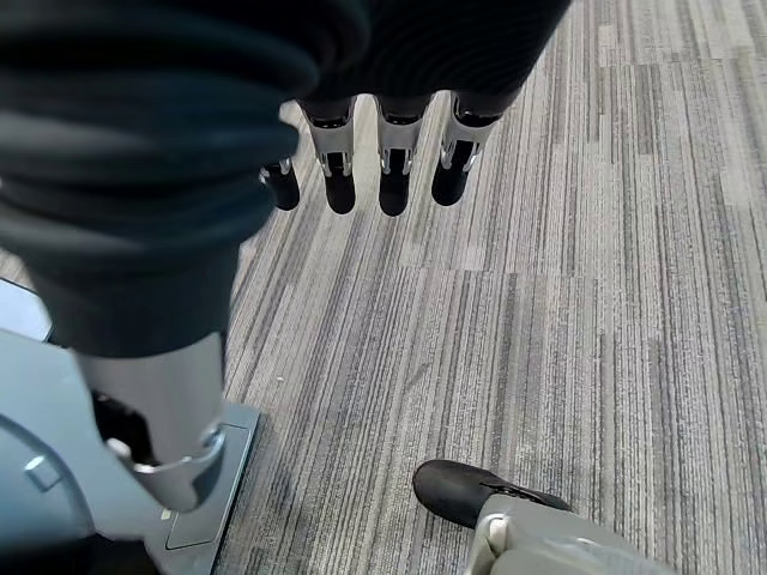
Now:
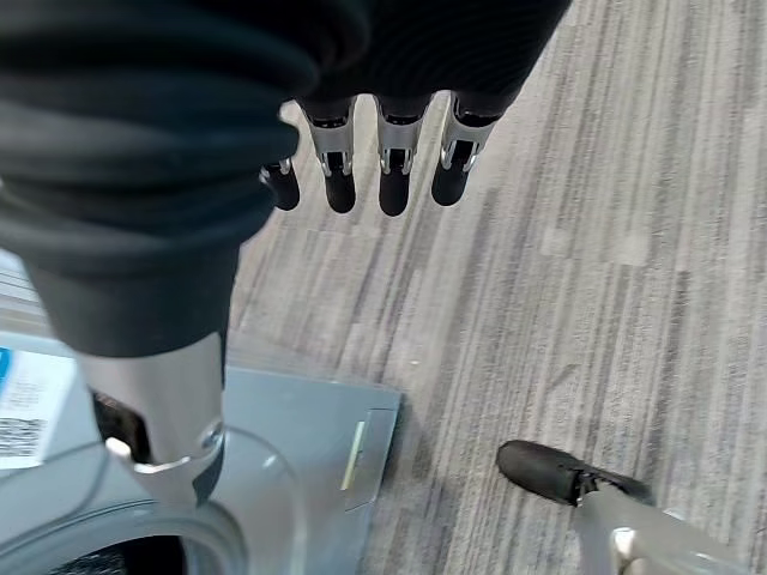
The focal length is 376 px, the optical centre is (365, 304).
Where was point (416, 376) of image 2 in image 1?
[280, 393]
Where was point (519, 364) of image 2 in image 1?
[379, 368]
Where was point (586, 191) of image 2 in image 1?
[433, 212]
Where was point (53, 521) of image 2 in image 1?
out of view
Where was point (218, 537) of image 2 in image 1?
out of view
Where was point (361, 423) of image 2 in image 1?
hidden
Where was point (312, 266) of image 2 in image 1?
hidden
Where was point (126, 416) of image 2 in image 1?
on the gripper
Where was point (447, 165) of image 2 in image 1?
on the gripper
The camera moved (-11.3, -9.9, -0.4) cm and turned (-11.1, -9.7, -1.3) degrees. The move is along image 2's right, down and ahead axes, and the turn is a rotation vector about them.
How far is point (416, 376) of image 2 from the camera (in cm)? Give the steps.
In image 1: (280, 393)
Lens distortion: small
Without the rotation = (280, 393) rotated by (11.1, 9.7, 1.3) degrees = (345, 316)
Shift in x = 345 − 416 = -71 px
Pixels from centre = 345 − 365 = -20 px
Depth = (focal length × move right − pixels from centre × move ahead) ÷ shift = (376 × (-11.3) − (-20) × (-0.4)) ÷ (-71) = (-4248.8 − 8) ÷ (-71) = -4256.8 ÷ (-71) = 60.0 cm
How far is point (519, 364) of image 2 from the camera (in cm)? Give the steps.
In image 1: (379, 368)
Lens distortion: small
Without the rotation = (379, 368) rotated by (11.1, 9.7, 1.3) degrees = (443, 296)
Shift in x = 443 − 519 = -76 px
Pixels from centre = 443 − 365 = 78 px
Depth = (focal length × move right − pixels from centre × move ahead) ÷ shift = (376 × (-11.3) − 78 × (-0.4)) ÷ (-76) = (-4248.8 − (-31.2)) ÷ (-76) = -4217.6 ÷ (-76) = 55.5 cm
